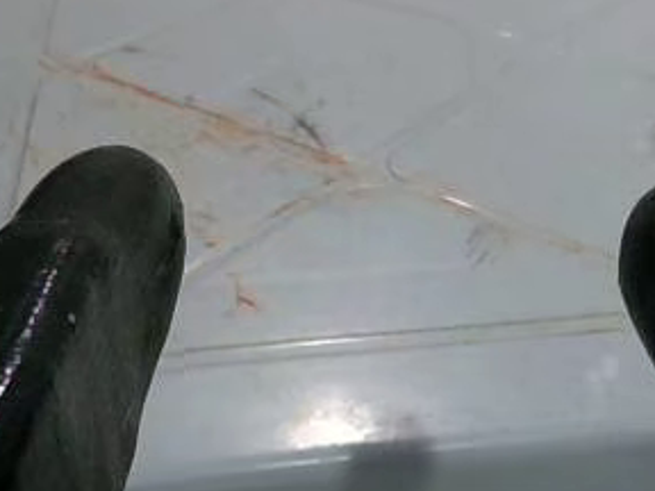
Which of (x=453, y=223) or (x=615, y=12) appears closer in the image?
(x=453, y=223)

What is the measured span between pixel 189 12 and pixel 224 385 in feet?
0.653

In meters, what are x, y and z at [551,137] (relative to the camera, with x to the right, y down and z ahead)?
(0.069, -0.033, 0.283)

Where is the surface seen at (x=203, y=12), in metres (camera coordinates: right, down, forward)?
(-0.048, -0.090, 0.354)

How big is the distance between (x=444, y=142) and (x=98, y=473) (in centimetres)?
21.3

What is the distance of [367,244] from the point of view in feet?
0.775

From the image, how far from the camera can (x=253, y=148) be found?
272mm

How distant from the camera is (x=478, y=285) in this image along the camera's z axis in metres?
0.225

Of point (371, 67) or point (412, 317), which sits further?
point (371, 67)

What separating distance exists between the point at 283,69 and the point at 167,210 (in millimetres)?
224

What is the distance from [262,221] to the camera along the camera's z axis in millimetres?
243

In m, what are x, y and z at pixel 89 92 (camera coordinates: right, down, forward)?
(-0.076, -0.050, 0.296)

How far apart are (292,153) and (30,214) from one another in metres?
0.188

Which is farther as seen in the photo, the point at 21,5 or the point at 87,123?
the point at 21,5

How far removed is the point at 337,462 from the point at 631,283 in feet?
0.296

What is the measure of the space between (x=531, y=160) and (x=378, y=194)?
1.98 inches

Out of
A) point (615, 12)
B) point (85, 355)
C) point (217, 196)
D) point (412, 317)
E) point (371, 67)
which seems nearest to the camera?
point (85, 355)

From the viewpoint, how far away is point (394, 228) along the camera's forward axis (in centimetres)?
24.2

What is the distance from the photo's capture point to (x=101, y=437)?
80mm

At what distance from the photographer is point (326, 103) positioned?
11.66 inches

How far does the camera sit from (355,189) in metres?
0.257

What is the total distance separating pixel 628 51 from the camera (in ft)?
1.118

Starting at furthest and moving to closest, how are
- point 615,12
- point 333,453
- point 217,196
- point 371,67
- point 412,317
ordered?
point 615,12, point 371,67, point 217,196, point 412,317, point 333,453
